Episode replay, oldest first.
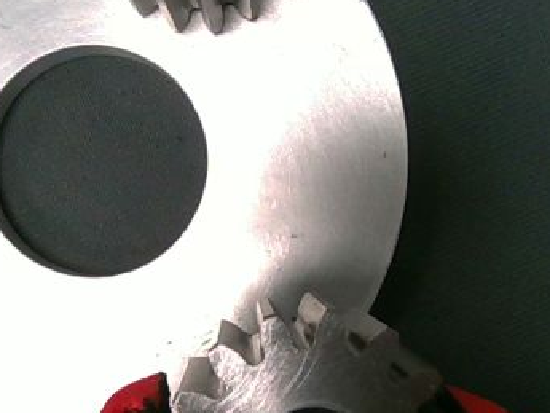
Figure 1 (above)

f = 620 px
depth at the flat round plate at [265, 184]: 13.4 cm
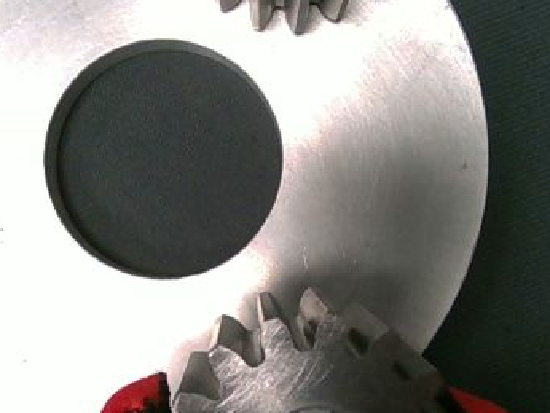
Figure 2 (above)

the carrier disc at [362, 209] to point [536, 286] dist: 4.3 cm
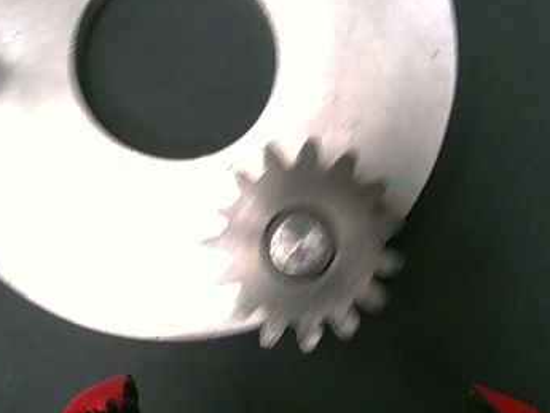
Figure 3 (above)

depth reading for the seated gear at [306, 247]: 12.5 cm
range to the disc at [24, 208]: 14.8 cm
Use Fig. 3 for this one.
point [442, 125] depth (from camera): 15.3 cm
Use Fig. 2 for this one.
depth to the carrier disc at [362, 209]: 13.1 cm
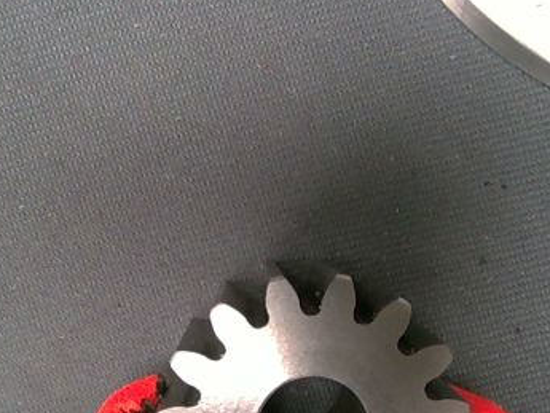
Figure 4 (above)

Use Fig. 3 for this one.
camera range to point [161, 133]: 15.6 cm
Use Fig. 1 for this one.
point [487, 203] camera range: 14.1 cm
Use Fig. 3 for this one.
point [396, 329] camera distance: 15.5 cm
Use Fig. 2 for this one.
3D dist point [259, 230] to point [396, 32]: 5.0 cm
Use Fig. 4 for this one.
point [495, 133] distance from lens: 10.4 cm
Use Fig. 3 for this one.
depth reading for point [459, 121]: 15.8 cm
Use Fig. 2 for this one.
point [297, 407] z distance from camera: 8.2 cm
